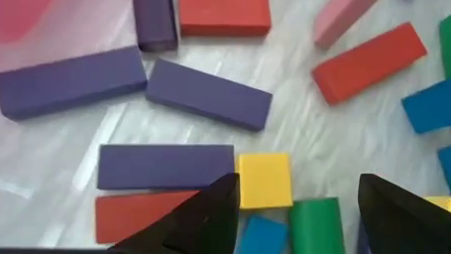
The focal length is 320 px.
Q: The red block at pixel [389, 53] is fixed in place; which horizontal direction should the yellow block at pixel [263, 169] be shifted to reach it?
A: Right
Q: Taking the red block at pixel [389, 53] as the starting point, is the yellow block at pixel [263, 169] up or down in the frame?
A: Down
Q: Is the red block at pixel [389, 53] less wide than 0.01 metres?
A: No
